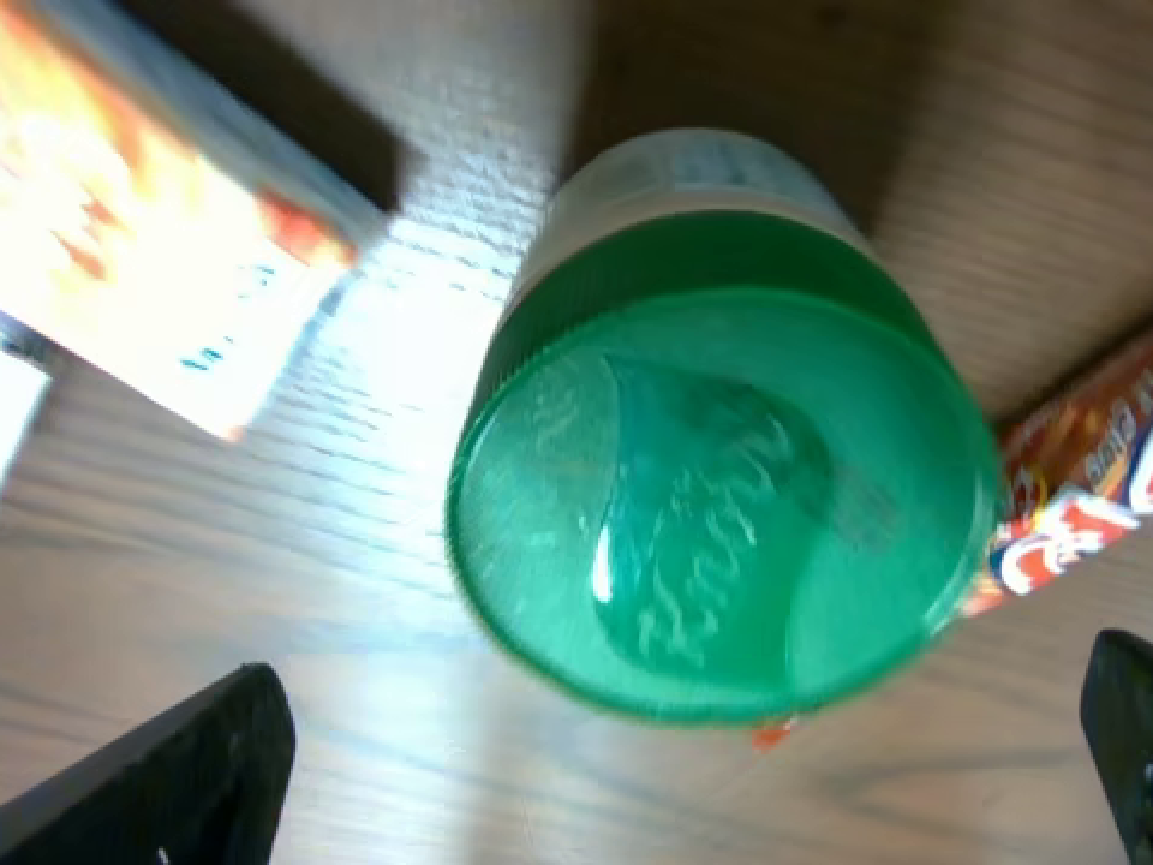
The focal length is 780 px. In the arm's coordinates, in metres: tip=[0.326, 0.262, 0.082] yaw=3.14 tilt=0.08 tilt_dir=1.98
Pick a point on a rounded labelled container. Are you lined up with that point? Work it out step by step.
Rounded labelled container: pixel (719, 496)
Spot straight below the gripper: (664, 658)
Gap right in the picture: about 0.006 m
Gap up in the picture: about 0.025 m
Picture right, in the arm's axes = (cos(yaw), sin(yaw)) = (cos(3.14), sin(3.14)) = (-1.000, 0.002)
Picture up, in the arm's axes = (-sin(yaw), cos(yaw)) = (-0.002, -1.000)
Move = gap right * picture right + gap up * picture up = 0.006 * (-1.000, 0.002) + 0.025 * (-0.002, -1.000) = (-0.006, -0.025) m
Target = tip + move = (0.326, 0.262) + (-0.006, -0.025) = (0.320, 0.237) m
Length of the move = sqrt((-0.006)^2 + (-0.025)^2) = 0.026 m
Lined up (within 0.02 m)? 0.026 >= 0.02, so no
